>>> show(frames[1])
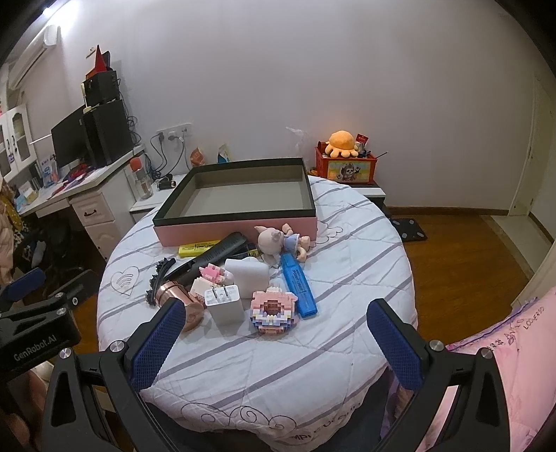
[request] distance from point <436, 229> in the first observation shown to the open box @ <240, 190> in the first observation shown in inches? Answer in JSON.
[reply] {"answer_in": 66.4}
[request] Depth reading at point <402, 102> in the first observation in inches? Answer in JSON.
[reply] {"answer_in": 42.6}
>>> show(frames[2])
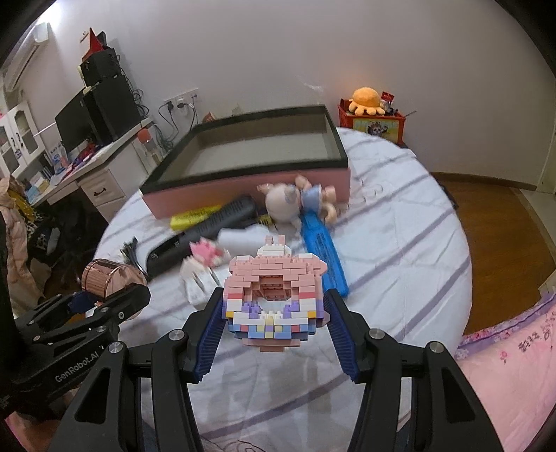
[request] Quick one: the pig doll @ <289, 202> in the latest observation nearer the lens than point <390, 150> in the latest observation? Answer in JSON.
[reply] {"answer": true}
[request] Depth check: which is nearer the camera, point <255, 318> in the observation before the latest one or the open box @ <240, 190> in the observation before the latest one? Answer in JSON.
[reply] {"answer": "point <255, 318> in the observation before the latest one"}
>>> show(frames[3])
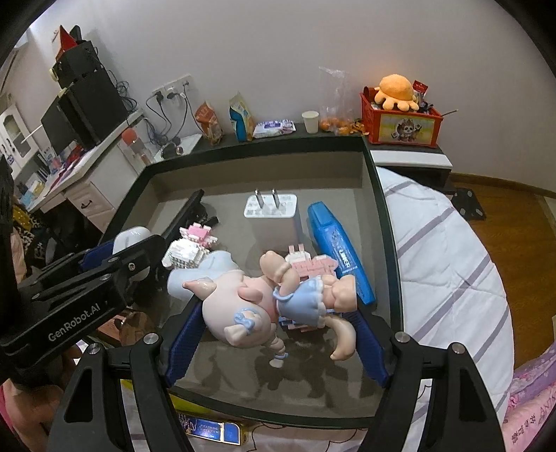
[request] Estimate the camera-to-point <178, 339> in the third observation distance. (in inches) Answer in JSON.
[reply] {"answer_in": 2.8}
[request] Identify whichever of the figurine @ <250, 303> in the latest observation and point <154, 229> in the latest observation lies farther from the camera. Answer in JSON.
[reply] {"answer": "point <154, 229> in the latest observation"}
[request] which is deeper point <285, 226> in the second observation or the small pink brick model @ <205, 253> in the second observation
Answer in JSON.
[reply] {"answer": "point <285, 226> in the second observation"}
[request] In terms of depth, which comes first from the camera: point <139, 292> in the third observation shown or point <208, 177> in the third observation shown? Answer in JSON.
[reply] {"answer": "point <139, 292> in the third observation shown"}
